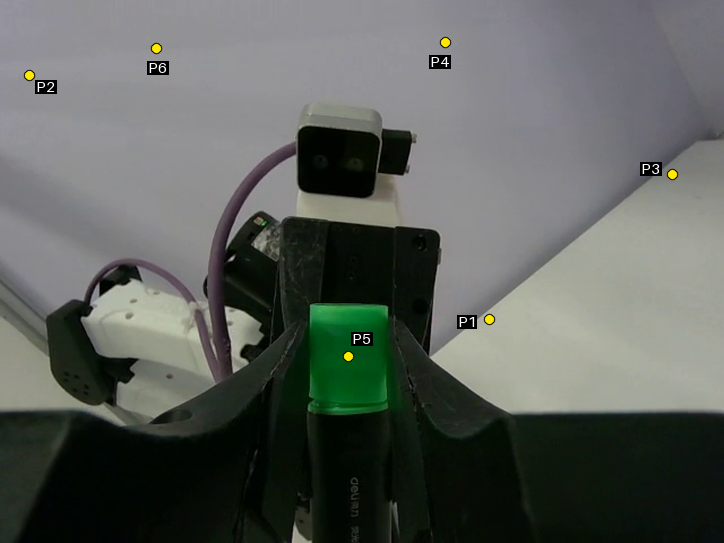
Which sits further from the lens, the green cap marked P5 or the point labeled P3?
the point labeled P3
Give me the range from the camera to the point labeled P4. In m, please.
0.642 metres
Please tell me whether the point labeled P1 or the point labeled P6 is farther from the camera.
the point labeled P1
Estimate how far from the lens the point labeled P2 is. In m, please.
0.594 metres
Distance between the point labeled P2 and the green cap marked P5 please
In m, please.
0.703 metres
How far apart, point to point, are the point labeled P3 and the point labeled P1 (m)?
0.360 metres
